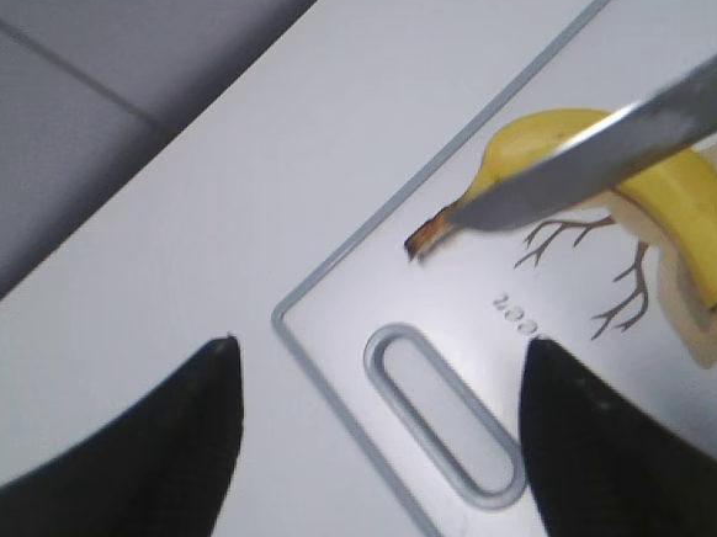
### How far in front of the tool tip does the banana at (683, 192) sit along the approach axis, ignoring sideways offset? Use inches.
That'd be 6.9 in.

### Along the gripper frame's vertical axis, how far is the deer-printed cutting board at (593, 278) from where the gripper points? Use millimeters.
It's 66 mm down in the gripper's frame.

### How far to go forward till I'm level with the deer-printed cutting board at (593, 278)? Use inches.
Something like 7.3 in.

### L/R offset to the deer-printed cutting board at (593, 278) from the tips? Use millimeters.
I'd say 115 mm right.

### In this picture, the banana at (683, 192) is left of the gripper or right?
Right, I think.

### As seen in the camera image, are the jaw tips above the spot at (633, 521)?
Yes.

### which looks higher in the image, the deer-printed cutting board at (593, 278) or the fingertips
The deer-printed cutting board at (593, 278) is higher in the image.

